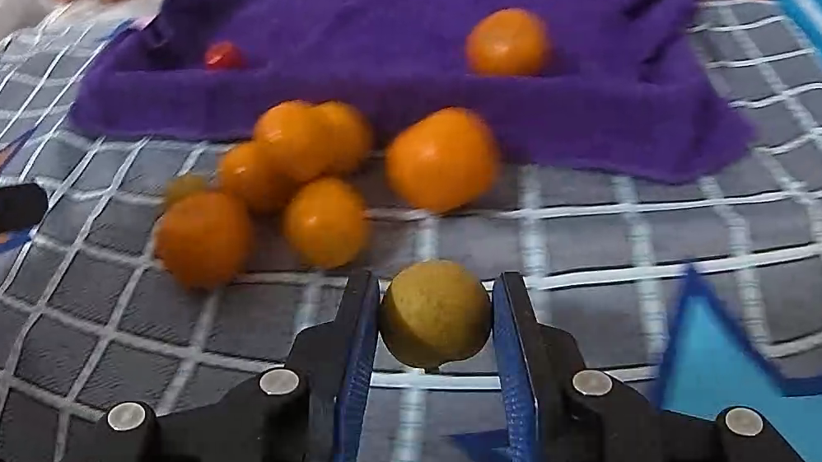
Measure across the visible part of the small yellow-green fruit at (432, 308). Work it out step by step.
True size ≈ 2.5 cm
Edge pixels: (418, 263), (449, 363)
Size in pixels = √((449 − 418)² + (363 − 263)²) = 105 px
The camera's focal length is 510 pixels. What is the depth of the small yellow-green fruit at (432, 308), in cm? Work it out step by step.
Distance from the camera = focal length × true size / size in pixels = 510 × 2.5 / 105 = 12.1 cm
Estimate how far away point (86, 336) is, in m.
0.165
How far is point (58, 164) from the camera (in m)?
0.245
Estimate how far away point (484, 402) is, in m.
0.151
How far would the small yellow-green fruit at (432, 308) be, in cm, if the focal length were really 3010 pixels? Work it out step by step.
Distance from the camera = focal length × true size / size in pixels = 3010 × 2.5 / 105 = 71.7 cm
